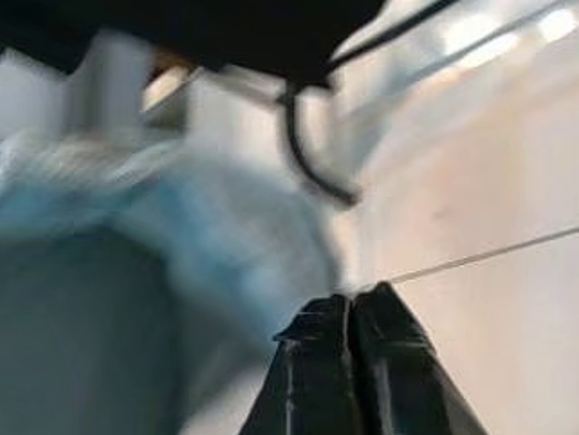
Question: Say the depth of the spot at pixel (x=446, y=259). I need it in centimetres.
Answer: 86.7 cm

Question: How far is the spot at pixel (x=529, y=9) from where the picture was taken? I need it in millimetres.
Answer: 881 mm

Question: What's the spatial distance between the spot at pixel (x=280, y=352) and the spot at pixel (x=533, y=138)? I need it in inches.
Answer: 31.5 in

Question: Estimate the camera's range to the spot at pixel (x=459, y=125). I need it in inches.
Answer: 35.4 in

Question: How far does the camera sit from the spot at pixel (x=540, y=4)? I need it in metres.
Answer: 0.871 m

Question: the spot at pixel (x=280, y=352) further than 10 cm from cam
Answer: no

